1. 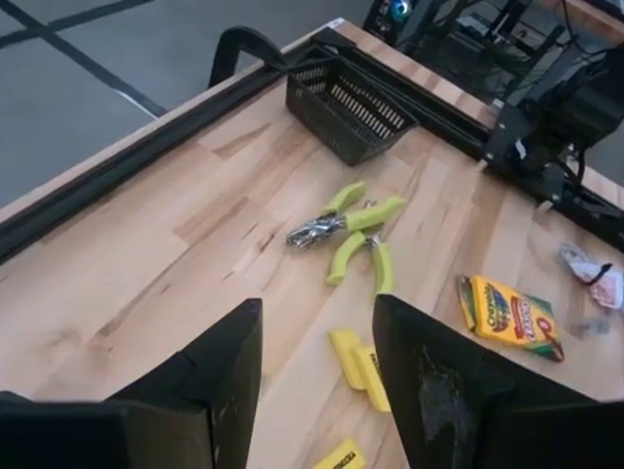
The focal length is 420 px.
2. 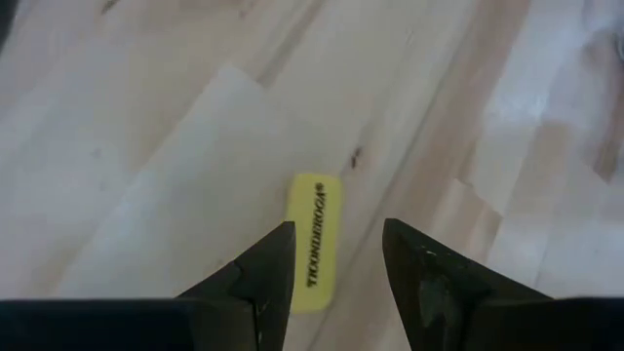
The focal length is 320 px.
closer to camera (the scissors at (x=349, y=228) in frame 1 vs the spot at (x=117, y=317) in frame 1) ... spot at (x=117, y=317) in frame 1
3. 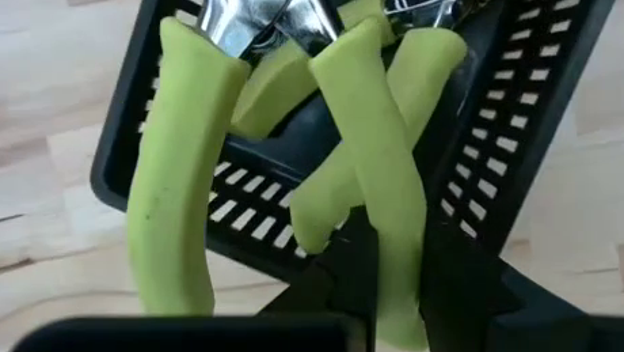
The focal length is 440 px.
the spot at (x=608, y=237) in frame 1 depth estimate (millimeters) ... 628
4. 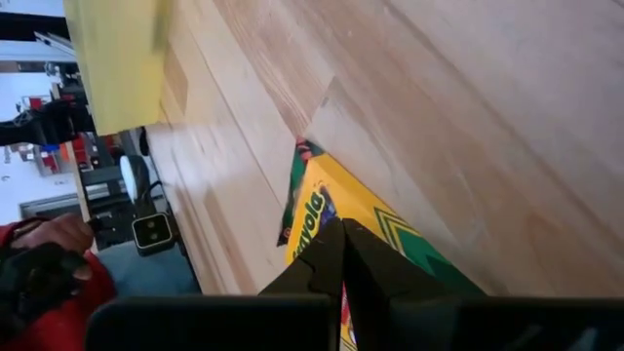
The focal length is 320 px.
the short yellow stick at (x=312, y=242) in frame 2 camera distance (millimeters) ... 136
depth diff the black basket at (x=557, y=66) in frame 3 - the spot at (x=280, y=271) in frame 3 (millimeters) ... -21
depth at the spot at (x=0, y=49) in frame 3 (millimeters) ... 194
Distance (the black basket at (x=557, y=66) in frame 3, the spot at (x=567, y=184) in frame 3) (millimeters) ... 64
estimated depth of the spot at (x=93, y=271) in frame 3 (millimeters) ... 202
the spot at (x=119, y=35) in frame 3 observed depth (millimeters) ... 181
